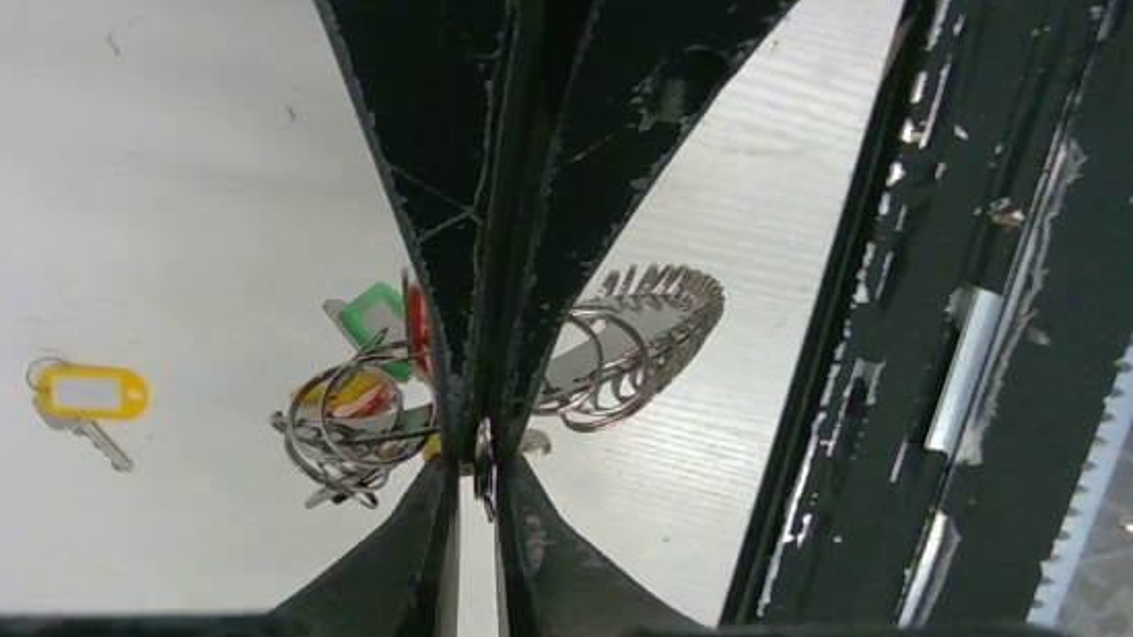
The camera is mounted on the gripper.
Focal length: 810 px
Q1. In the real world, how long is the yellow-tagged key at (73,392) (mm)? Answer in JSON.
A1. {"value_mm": 49}

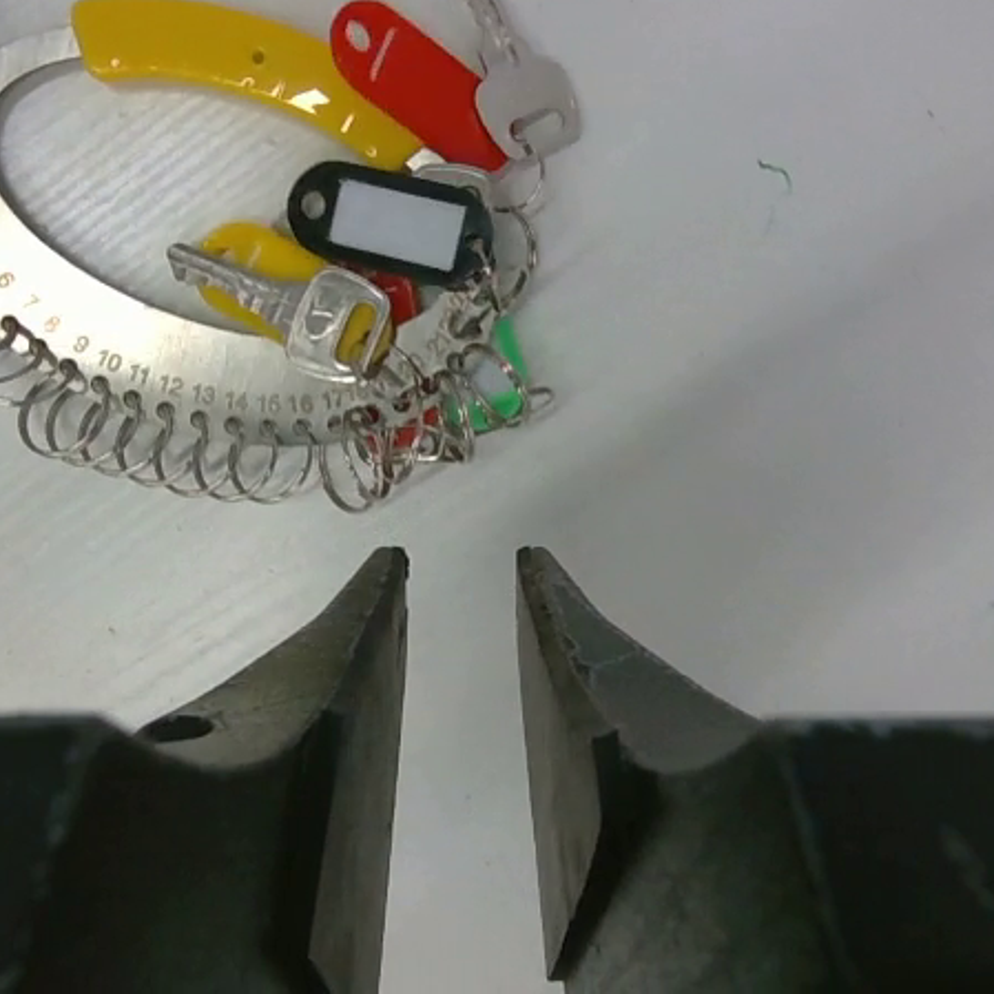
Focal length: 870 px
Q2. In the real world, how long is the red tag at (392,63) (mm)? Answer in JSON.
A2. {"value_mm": 45}

